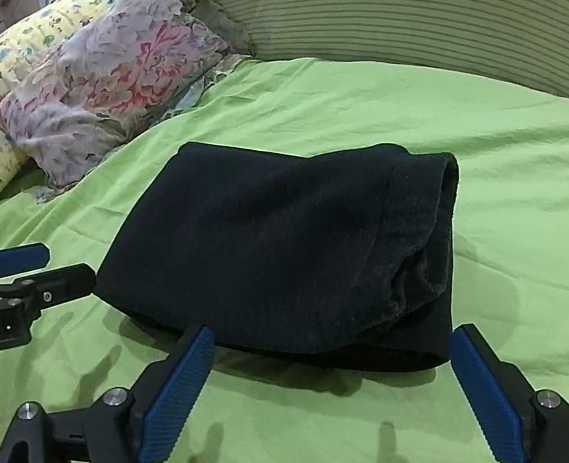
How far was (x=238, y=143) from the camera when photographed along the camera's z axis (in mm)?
371

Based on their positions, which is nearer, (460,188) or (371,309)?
(371,309)

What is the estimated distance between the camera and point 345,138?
323 mm

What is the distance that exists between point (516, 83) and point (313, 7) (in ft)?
0.92

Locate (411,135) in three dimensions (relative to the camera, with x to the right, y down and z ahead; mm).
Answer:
(118, -91, 296)

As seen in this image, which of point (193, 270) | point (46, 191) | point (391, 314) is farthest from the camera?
point (46, 191)

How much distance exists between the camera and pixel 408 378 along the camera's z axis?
0.17 m

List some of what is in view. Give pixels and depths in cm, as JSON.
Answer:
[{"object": "pants", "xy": [288, 248], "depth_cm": 18.4}]

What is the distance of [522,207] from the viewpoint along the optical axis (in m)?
0.22

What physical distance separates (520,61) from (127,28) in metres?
0.54

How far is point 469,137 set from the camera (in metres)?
0.27

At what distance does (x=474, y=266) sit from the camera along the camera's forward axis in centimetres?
20.7

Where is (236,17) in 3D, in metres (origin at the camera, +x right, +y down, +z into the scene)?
(-0.089, -0.345, 0.474)

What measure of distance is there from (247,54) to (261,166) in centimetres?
38.2

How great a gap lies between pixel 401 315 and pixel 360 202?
0.06 m

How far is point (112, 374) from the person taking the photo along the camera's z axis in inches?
8.58

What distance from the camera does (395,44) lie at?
365mm
